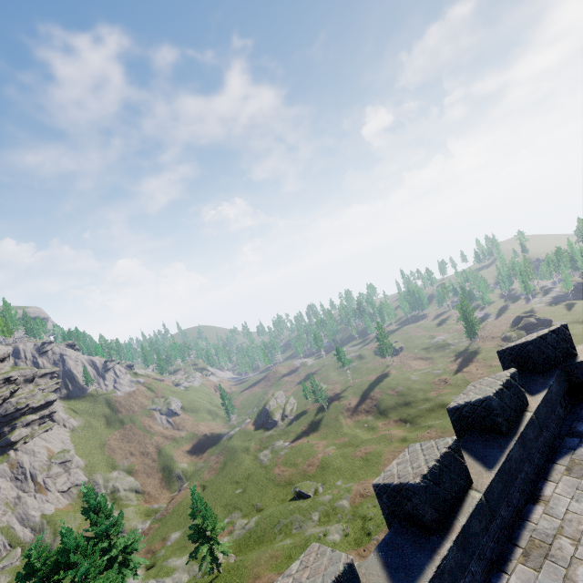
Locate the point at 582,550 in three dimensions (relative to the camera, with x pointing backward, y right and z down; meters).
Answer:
(-4.70, 4.69, 4.17)

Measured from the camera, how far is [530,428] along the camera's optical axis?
637cm

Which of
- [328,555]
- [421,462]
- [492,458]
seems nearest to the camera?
[328,555]

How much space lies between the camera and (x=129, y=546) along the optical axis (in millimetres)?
32281

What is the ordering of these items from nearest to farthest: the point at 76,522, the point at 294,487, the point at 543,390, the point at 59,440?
the point at 543,390 < the point at 294,487 < the point at 76,522 < the point at 59,440

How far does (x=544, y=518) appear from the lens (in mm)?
5359

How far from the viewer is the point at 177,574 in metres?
38.3

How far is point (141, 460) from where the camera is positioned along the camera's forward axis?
7306 cm

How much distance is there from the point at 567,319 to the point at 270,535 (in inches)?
3402

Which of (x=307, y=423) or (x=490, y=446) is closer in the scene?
(x=490, y=446)

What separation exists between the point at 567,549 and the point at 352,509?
41308 millimetres

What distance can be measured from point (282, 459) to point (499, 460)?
6388cm

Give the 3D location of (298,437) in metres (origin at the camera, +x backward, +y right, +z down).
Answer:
(-68.00, 1.59, 34.11)

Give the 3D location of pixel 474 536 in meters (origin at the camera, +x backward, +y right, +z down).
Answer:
(-4.79, 3.00, 4.03)

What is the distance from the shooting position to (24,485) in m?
58.2

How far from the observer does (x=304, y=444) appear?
211 feet

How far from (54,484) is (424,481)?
84681mm

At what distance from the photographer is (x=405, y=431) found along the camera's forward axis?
58688 millimetres

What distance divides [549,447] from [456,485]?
3404mm

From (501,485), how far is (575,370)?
15.3 ft

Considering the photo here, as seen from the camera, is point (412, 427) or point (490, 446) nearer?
point (490, 446)

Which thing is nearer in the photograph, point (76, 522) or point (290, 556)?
point (290, 556)

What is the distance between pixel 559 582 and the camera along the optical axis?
174 inches
